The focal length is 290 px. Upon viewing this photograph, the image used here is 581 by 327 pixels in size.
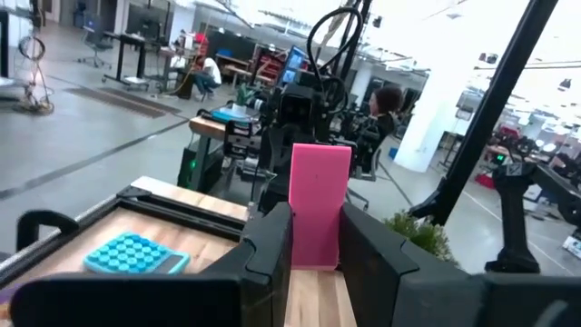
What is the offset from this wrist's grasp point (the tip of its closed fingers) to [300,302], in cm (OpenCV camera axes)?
(0.6, 25.9, 48.9)

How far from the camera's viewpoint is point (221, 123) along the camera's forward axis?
189.1 cm

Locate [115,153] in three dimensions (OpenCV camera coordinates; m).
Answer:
(-1.888, -0.135, 3.121)

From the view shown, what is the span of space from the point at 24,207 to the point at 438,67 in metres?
5.502

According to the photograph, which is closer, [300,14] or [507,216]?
[507,216]

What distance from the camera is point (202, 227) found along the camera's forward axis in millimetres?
723

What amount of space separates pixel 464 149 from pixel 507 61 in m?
0.185

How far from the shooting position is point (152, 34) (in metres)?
5.017

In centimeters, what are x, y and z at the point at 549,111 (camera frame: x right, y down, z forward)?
(414.4, -87.5, 467.2)

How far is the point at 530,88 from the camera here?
188.85 inches

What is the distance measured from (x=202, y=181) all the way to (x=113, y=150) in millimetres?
1675

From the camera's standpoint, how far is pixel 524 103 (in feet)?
15.969

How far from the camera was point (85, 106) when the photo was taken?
4.161m

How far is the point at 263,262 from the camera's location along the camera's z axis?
0.062 meters

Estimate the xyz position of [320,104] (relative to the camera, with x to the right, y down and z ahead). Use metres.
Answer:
(0.045, -0.095, 0.459)

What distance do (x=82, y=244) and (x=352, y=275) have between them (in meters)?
0.647

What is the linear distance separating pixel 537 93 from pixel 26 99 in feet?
23.861

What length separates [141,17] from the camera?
4.954 meters

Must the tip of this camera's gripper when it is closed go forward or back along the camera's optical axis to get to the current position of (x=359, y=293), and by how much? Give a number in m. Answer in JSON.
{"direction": "back", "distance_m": 0.027}

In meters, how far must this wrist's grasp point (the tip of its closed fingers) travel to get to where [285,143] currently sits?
0.331

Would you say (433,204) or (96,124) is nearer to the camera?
(433,204)

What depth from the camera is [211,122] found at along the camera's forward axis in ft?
6.031

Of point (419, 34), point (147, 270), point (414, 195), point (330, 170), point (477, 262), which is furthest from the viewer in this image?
point (419, 34)

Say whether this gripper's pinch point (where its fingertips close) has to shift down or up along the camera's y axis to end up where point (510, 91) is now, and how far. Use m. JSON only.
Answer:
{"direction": "up", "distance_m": 0.166}

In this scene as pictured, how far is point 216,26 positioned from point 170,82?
1.341m

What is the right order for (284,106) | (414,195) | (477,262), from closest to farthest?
(284,106) → (477,262) → (414,195)

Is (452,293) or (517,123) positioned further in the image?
(517,123)
